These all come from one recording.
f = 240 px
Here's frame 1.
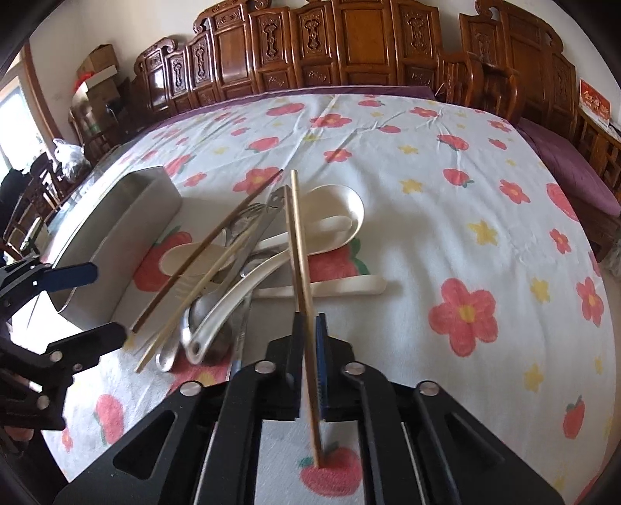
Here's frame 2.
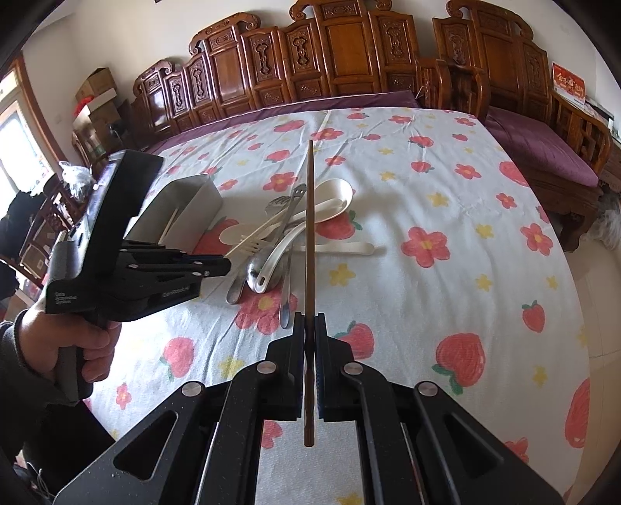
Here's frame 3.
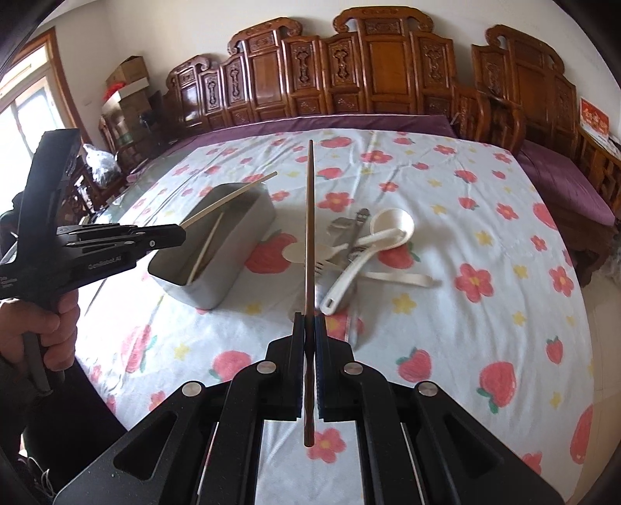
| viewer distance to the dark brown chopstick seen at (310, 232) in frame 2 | 15 cm |
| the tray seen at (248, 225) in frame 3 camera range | 32 cm |
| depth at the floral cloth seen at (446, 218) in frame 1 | 18 cm |
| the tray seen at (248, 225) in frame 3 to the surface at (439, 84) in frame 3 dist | 119 cm |
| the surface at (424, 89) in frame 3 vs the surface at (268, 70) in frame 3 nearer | the surface at (424, 89) in frame 3 |
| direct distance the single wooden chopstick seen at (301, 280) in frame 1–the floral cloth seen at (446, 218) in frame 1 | 14 cm |
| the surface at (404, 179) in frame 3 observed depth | 39 cm |
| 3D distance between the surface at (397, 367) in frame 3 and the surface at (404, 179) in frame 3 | 33 cm |
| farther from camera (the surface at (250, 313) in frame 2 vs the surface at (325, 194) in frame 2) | the surface at (325, 194) in frame 2 |
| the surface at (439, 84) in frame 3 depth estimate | 79 cm |
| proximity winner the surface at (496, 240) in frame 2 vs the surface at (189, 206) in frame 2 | the surface at (496, 240) in frame 2 |
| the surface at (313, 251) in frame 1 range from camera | 18 cm |
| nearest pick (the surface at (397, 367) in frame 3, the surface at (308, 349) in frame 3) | the surface at (308, 349) in frame 3 |
